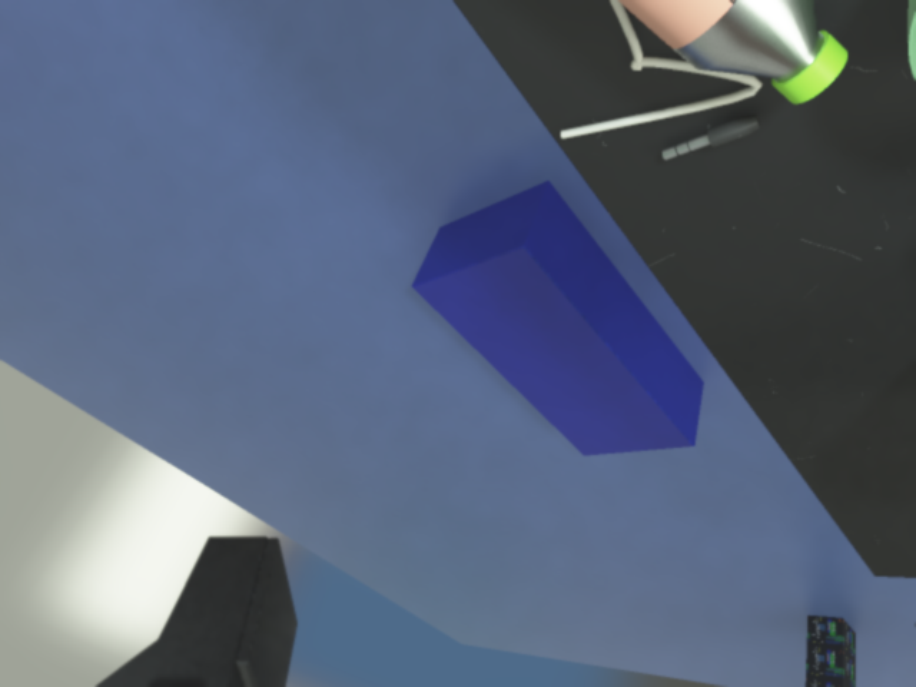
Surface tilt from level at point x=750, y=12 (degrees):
21°
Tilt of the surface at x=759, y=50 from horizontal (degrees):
30°
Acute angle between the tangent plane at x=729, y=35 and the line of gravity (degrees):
90°
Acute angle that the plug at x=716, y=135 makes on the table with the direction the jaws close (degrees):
40°
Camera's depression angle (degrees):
33°
